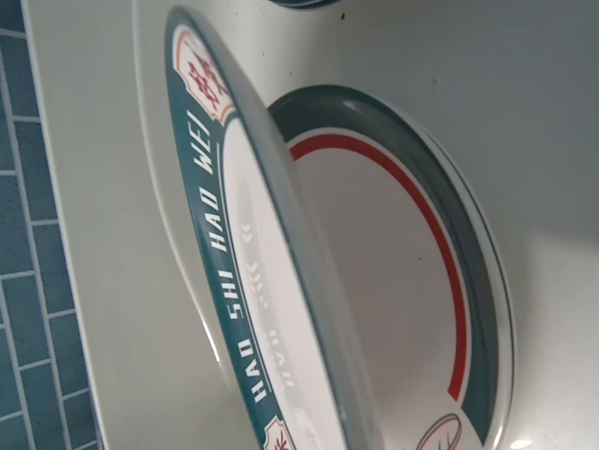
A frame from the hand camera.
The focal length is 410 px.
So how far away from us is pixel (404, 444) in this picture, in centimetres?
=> 16.0
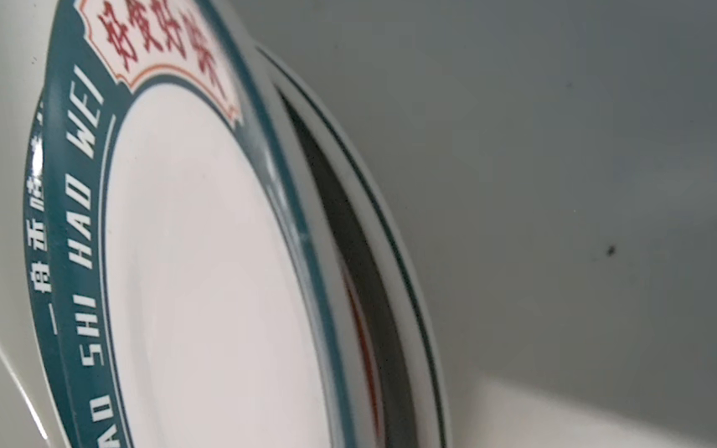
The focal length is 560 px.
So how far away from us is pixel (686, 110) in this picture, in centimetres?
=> 8.8
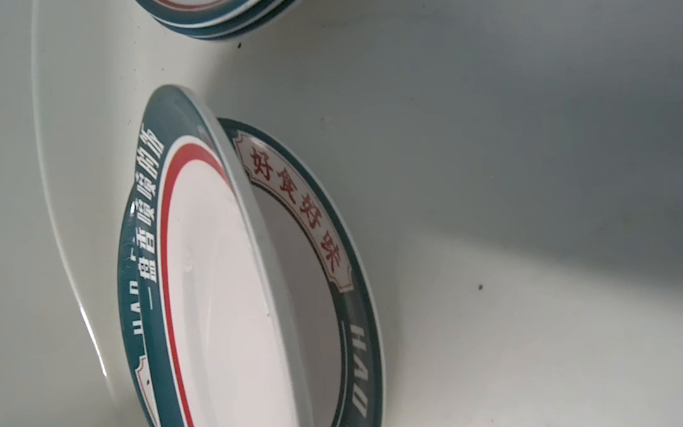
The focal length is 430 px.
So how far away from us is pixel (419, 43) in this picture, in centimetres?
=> 13.9
